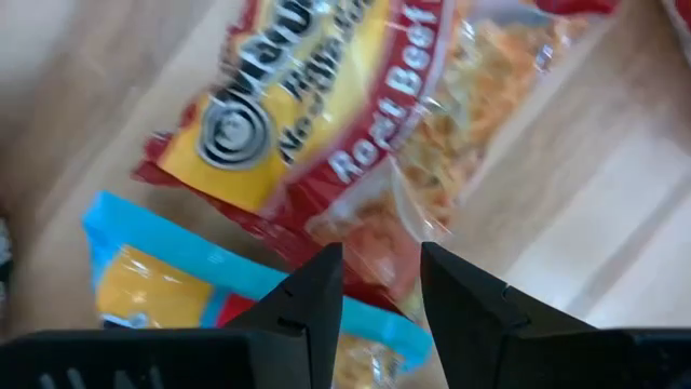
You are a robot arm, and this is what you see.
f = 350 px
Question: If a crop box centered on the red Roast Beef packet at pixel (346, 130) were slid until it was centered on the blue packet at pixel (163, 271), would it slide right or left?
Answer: left

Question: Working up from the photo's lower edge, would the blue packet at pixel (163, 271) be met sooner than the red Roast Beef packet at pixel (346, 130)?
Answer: yes

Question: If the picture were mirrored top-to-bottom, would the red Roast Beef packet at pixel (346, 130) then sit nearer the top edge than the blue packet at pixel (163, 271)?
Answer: no

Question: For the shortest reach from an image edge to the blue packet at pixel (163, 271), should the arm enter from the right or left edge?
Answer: left

